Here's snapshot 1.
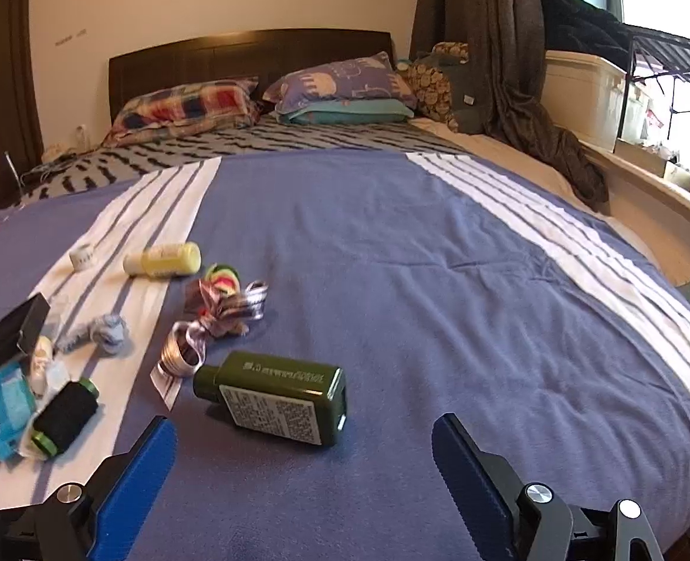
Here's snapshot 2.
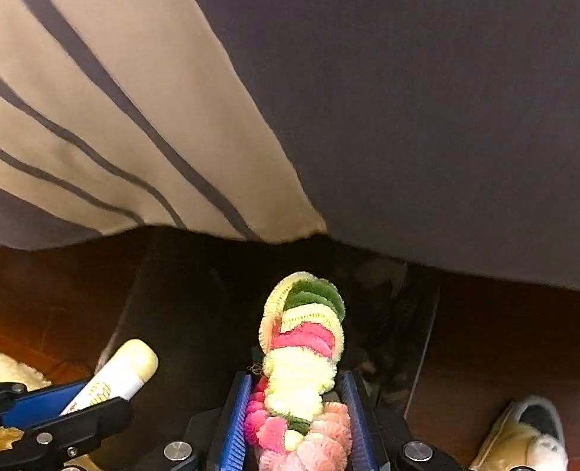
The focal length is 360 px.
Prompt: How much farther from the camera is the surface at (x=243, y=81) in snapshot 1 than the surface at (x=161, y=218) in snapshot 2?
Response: 124.1 centimeters

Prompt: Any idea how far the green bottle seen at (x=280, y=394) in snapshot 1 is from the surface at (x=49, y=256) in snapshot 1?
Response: 47.6 centimeters

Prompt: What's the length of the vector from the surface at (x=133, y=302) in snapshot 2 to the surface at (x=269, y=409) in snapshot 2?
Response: 18.1 centimeters

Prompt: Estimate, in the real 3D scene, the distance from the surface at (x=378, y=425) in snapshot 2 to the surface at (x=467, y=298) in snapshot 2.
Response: 36.3 centimeters

